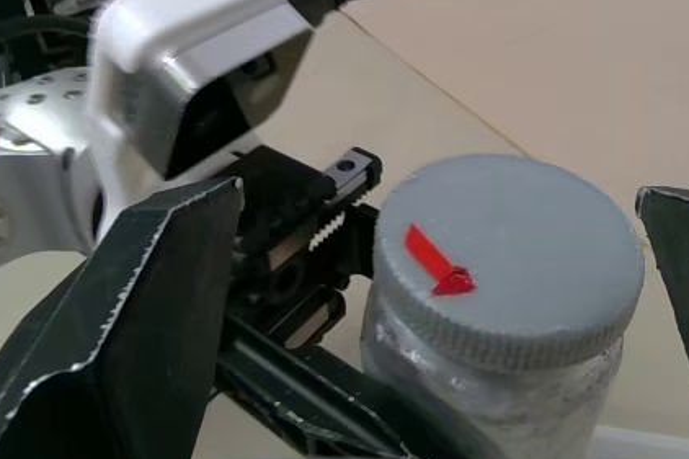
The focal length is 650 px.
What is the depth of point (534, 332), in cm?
10.1
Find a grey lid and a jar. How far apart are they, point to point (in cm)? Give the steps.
Grey lid: pixel (551, 254), depth ≈ 11.2 cm
Jar: pixel (503, 353), depth ≈ 10.2 cm
Difference in the image plane ≈ 1.7 cm
Depth difference = 11.2 − 10.2 = 1.0 cm
Total distance = √(difference in the image plane² + depth difference²) = √(1.7² + 1.0²) = 2.0 cm
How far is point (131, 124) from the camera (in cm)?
14.3
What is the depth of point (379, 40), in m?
0.633
